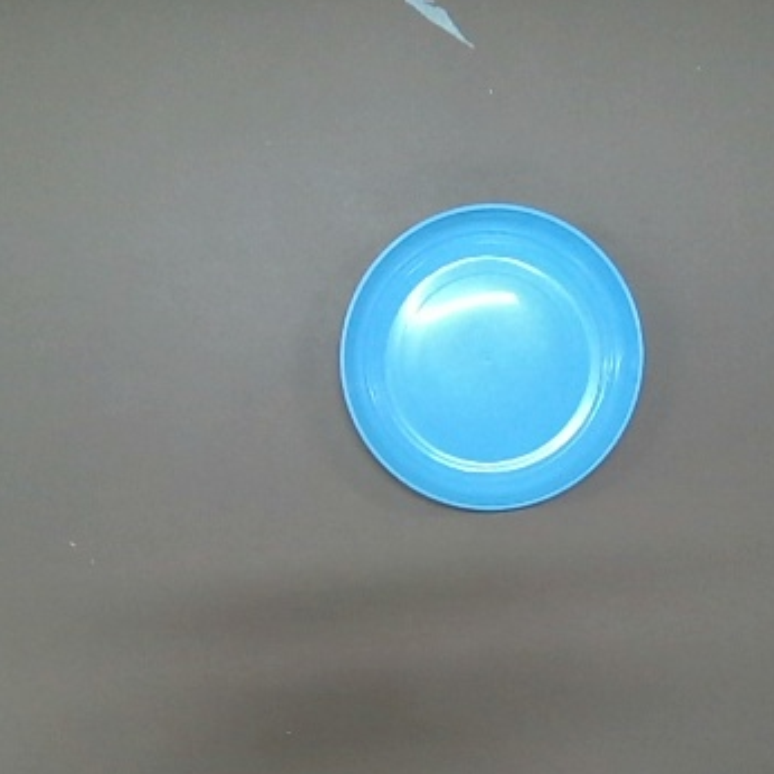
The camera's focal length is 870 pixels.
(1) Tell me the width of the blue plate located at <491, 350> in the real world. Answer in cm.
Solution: 19.7 cm
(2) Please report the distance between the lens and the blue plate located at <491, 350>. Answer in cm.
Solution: 57.8 cm
